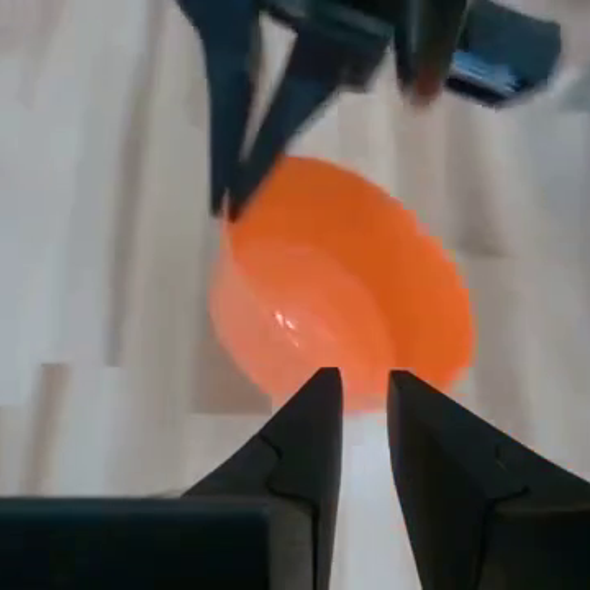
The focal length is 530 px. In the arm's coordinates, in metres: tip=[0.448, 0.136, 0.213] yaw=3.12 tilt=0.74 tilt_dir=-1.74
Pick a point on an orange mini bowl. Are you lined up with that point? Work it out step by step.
Orange mini bowl: pixel (338, 294)
Spot straight below the gripper: (286, 464)
Offset right in the picture ≈ 0.013 m
Offset up in the picture ≈ 0.062 m
Picture right, in the arm's axes = (cos(yaw), sin(yaw)) = (cos(3.12), sin(3.12)) = (-1.000, 0.022)
Picture up, in the arm's axes = (-sin(yaw), cos(yaw)) = (-0.022, -1.000)
Move = offset right × picture right + offset up × picture up = 0.013 × (-1.000, 0.022) + 0.062 × (-0.022, -1.000) = (-0.014, -0.062) m
Target = tip + move = (0.448, 0.136) + (-0.014, -0.062) = (0.434, 0.074) m
Distance to move = √((-0.014)² + (-0.062)²) = 0.064 m
Lined up (within 0.02 m)? 0.064 ≥ 0.02, so no
